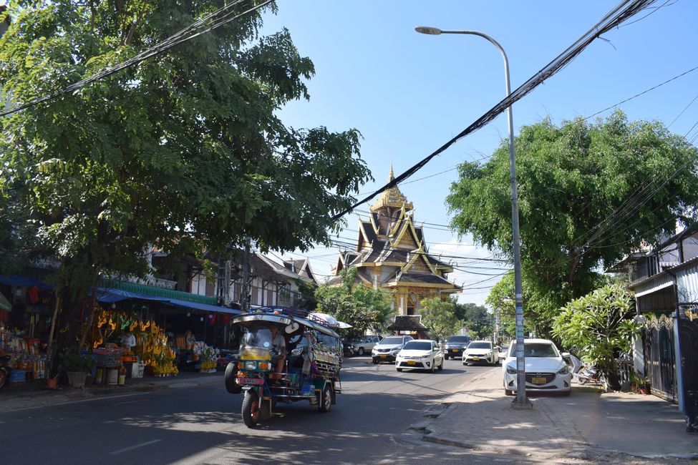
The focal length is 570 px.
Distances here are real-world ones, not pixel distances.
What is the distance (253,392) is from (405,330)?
4697 cm

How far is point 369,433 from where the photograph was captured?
34.5ft

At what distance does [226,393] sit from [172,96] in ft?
28.5

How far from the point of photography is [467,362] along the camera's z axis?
34.6m

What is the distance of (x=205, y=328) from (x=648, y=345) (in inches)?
848

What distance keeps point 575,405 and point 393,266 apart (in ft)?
165

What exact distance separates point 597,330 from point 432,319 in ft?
144

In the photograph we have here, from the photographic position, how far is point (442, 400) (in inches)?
643

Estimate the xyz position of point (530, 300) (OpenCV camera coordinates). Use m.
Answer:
(8.63, 3.24, 27.06)

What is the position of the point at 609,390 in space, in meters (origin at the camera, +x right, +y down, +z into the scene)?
(8.06, 4.90, 17.64)

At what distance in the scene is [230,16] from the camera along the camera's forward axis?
46.3 ft

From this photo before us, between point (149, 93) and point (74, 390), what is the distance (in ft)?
29.1

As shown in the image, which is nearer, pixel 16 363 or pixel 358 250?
pixel 16 363

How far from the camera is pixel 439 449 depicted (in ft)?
30.3

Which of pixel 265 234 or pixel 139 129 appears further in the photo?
pixel 265 234

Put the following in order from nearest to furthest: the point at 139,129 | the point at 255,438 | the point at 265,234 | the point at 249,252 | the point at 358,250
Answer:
the point at 255,438 < the point at 139,129 < the point at 265,234 < the point at 249,252 < the point at 358,250

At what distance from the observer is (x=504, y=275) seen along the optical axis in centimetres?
3316

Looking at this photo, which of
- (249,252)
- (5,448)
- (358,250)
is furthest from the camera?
(358,250)

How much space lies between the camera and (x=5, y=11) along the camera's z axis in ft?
44.9

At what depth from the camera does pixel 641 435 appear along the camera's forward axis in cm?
993

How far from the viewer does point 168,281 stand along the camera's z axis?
28.2m

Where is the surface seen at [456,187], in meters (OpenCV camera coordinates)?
(4.52, -1.92, 24.03)

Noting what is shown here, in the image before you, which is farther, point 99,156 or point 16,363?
point 16,363
